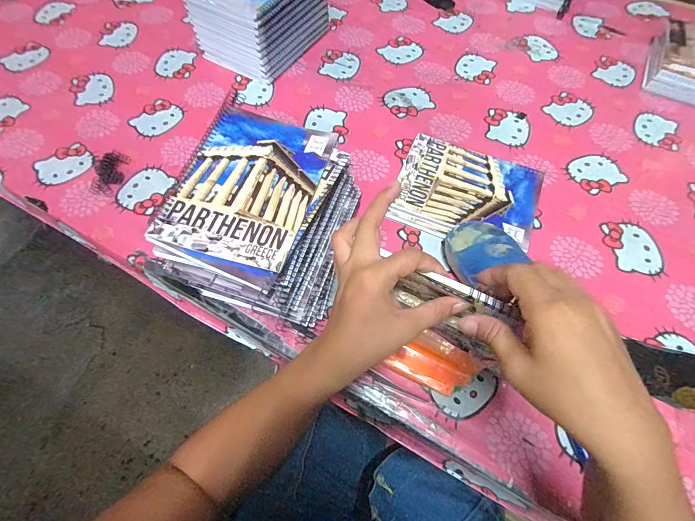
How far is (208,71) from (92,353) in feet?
3.700

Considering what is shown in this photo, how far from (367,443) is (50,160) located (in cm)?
63.3

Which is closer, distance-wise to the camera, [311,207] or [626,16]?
[311,207]

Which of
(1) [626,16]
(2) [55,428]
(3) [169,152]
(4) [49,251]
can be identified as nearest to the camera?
(3) [169,152]

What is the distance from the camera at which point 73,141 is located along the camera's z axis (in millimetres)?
547

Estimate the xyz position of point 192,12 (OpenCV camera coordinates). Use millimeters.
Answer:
(-255, -409, 575)

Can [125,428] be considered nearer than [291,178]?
No

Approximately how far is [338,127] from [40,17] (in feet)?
2.186

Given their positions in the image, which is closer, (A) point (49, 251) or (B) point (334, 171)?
(B) point (334, 171)

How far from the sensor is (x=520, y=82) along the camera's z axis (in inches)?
24.81

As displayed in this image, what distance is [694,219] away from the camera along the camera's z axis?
50.2 centimetres

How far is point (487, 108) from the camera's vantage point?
0.599 metres

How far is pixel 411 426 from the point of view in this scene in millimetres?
370

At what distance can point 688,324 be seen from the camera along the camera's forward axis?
429 mm

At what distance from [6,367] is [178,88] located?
1.247 meters

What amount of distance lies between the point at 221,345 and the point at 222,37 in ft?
3.419

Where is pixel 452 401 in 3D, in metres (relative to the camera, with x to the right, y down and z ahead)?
(0.115, 0.154, 0.382)

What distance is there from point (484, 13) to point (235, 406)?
865 millimetres

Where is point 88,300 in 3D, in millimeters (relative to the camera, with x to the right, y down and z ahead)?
(-1019, 156, 1369)

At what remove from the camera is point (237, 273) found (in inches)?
13.69

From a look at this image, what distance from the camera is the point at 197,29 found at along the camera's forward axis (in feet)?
1.967

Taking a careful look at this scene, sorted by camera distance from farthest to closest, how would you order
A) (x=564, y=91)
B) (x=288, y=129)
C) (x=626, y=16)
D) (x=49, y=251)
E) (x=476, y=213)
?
(x=49, y=251), (x=626, y=16), (x=564, y=91), (x=476, y=213), (x=288, y=129)

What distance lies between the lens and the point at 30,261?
1386 mm
